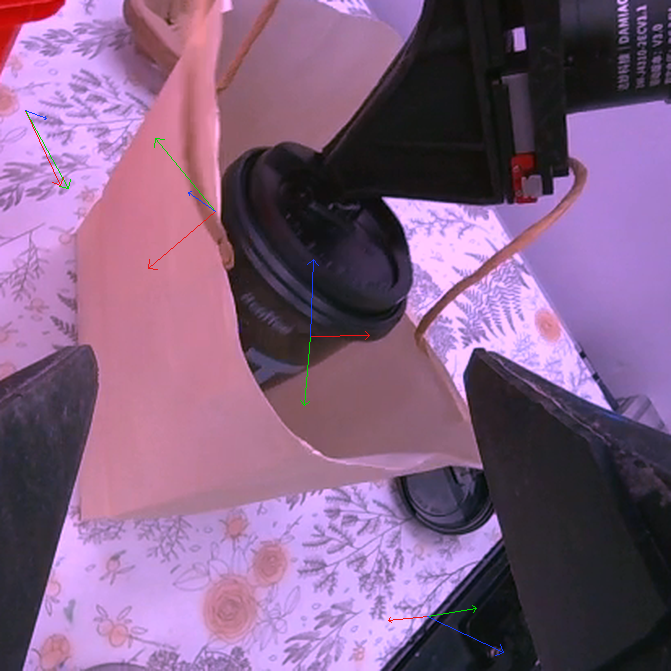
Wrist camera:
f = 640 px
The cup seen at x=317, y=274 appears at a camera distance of 22.8 centimetres.
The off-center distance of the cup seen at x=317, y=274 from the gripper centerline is 1.2 centimetres right.
